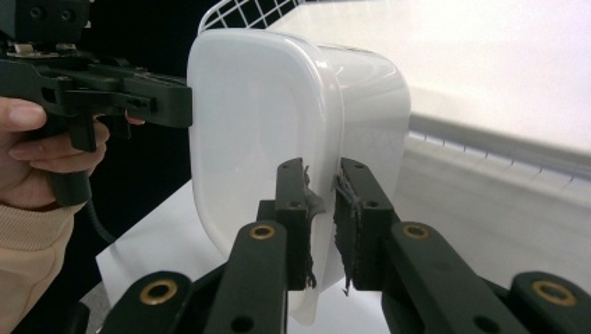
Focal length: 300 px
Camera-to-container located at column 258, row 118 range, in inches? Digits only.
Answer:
5.7
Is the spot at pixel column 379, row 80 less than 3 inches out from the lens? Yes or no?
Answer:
no
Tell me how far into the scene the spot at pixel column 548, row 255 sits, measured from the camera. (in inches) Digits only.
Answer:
10.3
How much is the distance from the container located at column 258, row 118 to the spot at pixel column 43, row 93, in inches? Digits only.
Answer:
4.8
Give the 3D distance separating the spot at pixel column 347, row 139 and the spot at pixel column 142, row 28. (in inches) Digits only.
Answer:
38.0
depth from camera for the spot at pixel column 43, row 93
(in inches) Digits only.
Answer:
6.4
